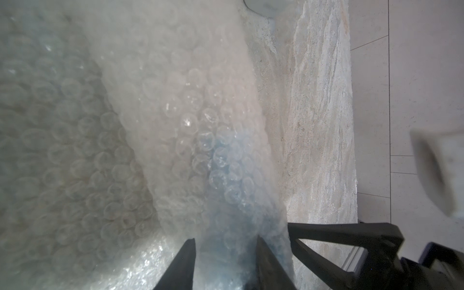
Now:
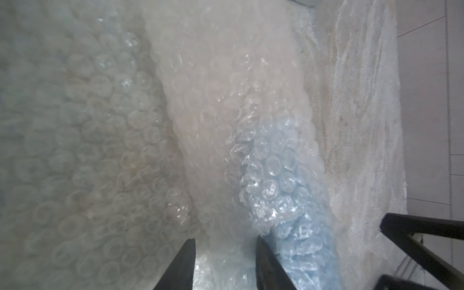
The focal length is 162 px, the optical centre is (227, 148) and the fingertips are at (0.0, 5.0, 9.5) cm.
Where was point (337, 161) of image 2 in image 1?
[295, 164]
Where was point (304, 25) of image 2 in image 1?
[263, 35]
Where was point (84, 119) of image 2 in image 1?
[25, 127]
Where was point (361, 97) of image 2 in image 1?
[317, 104]
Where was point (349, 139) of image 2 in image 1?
[306, 143]
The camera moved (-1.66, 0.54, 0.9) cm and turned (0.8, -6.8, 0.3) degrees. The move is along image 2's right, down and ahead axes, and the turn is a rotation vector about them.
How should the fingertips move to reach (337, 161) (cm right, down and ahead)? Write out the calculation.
Same point in image 1: (295, 164)
Lens distortion: small
Corrected for the turn = (295, 164) rotated by (-0.8, 6.8, -0.3) degrees = (319, 167)
Disparity in x = 319 − 337 = -18 px
Pixels from centre = 319 − 227 = 92 px
Depth = (focal length × move right − pixels from centre × move ahead) ÷ disparity = (162 × (-1.66) − 92 × 0.9) ÷ (-18) = (-268.92 − 82.8) ÷ (-18) = -351.72 ÷ (-18) = 19.5 cm
Right of the camera = (x − centre x) × depth ÷ focal length = (337 − 227) × 19.5 ÷ 162 = 13.2 cm
Down from the camera = (y − centre y) × depth ÷ focal length = (161 − 148) × 19.5 ÷ 162 = 1.6 cm
From the fingertips = (right, down, depth) − fingertips = (13.2, 1.6, 19.5) − (0.0, 5.0, 9.5) = (13.2, -3.4, 10.0) cm
Between the fingers? no
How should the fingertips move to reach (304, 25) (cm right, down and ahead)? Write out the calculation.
Same point in image 1: (263, 35)
Lens distortion: small
Corrected for the turn = (263, 35) rotated by (-0.8, 6.8, -0.3) degrees = (283, 34)
Disparity in x = 283 − 304 = -21 px
Pixels from centre = 283 − 227 = 56 px
Depth = (focal length × move right − pixels from centre × move ahead) ÷ disparity = (162 × (-1.66) − 56 × 0.9) ÷ (-21) = (-268.92 − 50.4) ÷ (-21) = -319.32 ÷ (-21) = 15.2 cm
Right of the camera ≈ 7.2 cm
Down from the camera ≈ -10.9 cm
From the fingertips = (right, down, depth) − fingertips = (7.2, -10.9, 15.2) − (0.0, 5.0, 9.5) = (7.2, -15.9, 5.7) cm
Between the fingers? no
